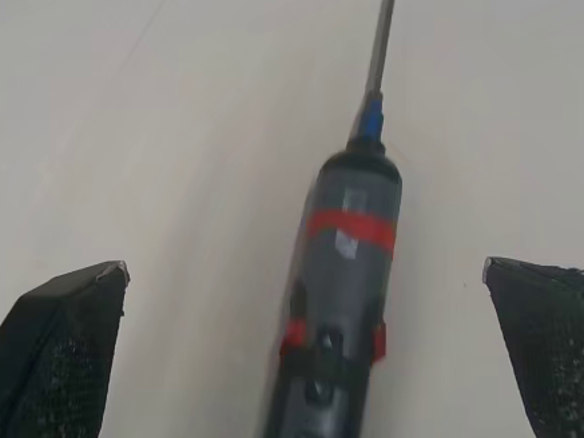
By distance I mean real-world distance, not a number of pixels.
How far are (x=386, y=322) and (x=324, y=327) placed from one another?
42 mm

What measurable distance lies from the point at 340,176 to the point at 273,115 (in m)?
0.084

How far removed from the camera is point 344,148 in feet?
0.822

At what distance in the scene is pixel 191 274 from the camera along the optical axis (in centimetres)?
23.8

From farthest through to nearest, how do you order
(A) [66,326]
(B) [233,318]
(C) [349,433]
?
(B) [233,318] → (C) [349,433] → (A) [66,326]

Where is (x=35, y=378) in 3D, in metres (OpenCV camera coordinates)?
(-0.031, 0.020, 0.062)

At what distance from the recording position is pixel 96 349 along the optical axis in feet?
0.274

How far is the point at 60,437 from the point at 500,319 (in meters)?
0.078

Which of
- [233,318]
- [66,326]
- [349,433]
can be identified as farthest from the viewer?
[233,318]

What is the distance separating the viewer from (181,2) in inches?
11.93

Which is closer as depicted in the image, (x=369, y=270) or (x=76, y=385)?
(x=76, y=385)

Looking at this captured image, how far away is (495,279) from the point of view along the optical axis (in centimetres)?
10.4

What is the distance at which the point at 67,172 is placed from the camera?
269mm

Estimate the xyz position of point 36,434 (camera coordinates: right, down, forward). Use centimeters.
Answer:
(-3.1, 2.7, 6.2)

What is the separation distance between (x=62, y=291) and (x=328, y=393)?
10.8 cm

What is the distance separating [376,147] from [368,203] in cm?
4.2

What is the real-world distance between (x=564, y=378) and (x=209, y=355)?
164 millimetres

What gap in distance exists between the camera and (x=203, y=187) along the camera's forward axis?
255 mm

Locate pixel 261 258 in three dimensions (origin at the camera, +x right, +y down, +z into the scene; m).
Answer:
(-0.014, 0.018, 0.237)

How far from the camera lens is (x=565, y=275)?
0.275 ft

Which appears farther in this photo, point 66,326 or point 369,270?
point 369,270

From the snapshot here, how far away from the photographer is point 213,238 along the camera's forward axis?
244mm

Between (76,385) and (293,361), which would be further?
(293,361)
